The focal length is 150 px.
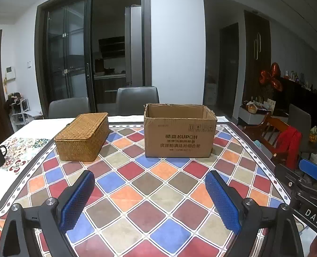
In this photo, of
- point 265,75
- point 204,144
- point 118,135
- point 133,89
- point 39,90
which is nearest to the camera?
point 204,144

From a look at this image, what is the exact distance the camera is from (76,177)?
1.267 feet

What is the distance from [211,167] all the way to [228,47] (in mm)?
3389

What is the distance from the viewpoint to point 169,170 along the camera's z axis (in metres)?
0.441

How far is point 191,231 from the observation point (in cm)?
25.0

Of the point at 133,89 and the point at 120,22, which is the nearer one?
the point at 133,89

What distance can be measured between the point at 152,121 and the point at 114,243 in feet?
1.129

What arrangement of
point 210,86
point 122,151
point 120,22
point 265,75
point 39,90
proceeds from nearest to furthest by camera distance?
point 122,151, point 39,90, point 265,75, point 120,22, point 210,86

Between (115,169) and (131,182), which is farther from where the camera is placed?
(115,169)

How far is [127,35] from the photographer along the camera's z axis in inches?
58.66

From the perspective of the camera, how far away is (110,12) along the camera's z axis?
258.6 centimetres

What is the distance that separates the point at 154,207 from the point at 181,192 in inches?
3.37

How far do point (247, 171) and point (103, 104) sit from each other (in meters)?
3.548

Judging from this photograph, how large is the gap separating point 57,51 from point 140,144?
5.947ft

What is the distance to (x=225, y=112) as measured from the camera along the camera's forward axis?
319.6cm

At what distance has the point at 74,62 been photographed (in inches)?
57.61

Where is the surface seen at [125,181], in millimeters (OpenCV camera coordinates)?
(-94, 154, 392)

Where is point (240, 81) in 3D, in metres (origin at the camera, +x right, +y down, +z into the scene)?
(1.607, -0.921, 2.397)

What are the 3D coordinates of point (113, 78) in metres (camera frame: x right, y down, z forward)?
(-1.087, -1.252, 3.298)

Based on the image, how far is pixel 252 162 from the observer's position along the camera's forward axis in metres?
0.462

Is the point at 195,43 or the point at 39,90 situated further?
the point at 39,90

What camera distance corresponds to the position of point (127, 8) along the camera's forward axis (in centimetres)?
132.9

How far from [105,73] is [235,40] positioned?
3.280 meters
